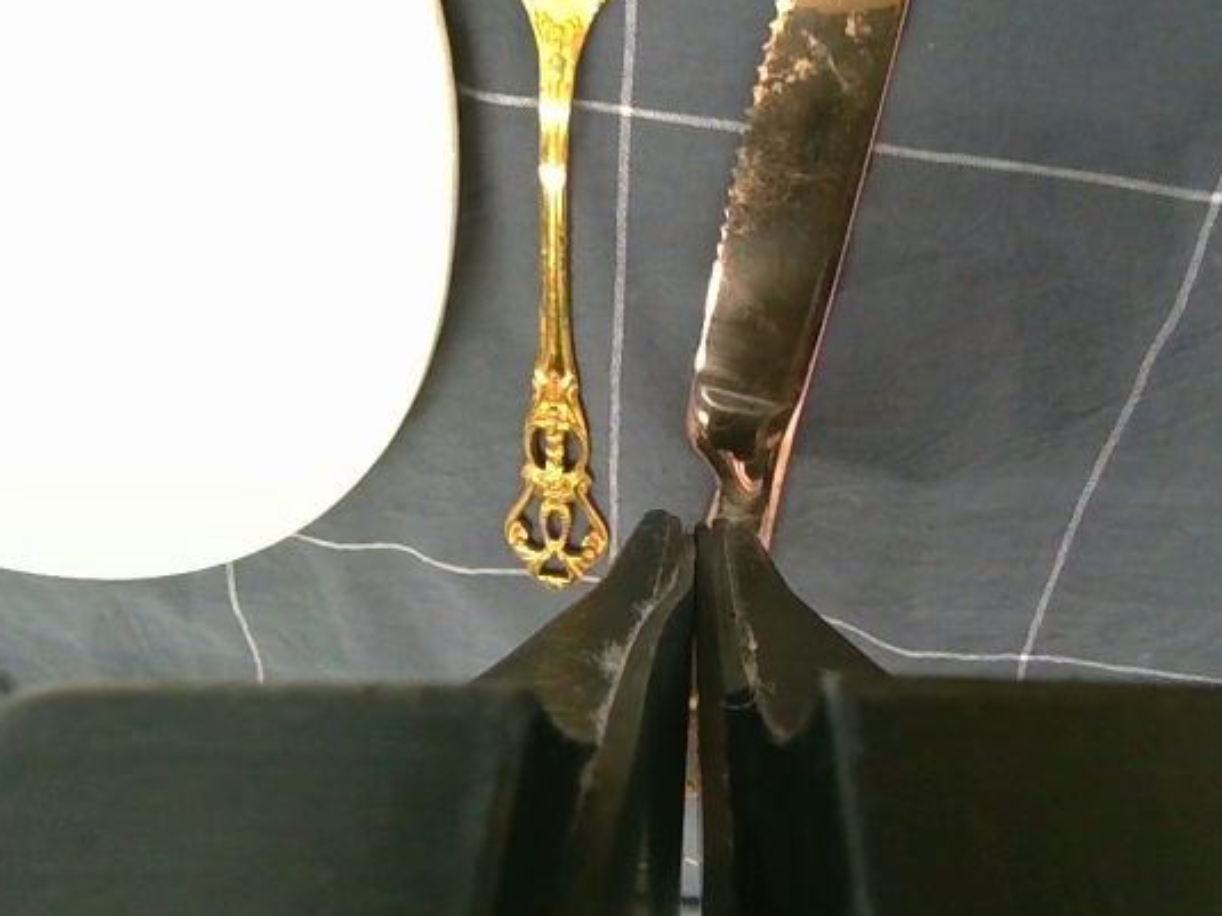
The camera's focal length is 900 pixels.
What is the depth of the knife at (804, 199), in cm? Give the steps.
Physical span ~ 1.9 cm
Edge pixels: (734, 181), (854, 212)
Span in the image = sqrt((854 - 734)**2 + (212 - 181)**2) = 124 px
Distance = focal length * physical span / span in the image = 900 * 1.9 / 124 = 13.8 cm
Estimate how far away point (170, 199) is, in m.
0.144
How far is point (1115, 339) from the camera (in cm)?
14.3
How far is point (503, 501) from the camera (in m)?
0.178
